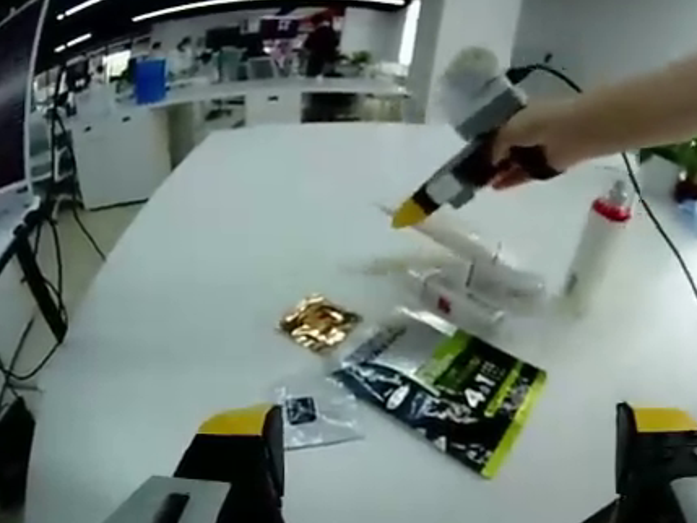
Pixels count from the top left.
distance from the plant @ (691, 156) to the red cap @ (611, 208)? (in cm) about 77.5 centimeters
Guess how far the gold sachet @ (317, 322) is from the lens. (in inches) about 13.0 inches
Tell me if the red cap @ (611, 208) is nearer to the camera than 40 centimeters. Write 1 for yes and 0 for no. 1
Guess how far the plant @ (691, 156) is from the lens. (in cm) about 56.0 centimeters
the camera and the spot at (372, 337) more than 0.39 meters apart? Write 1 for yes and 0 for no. 0
